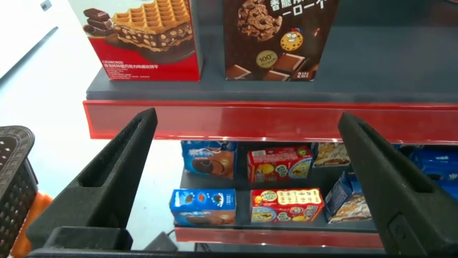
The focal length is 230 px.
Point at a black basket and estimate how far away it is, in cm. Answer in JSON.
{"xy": [14, 172], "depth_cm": 24.4}
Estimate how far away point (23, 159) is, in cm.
25.7
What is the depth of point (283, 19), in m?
0.192
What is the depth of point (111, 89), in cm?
23.3
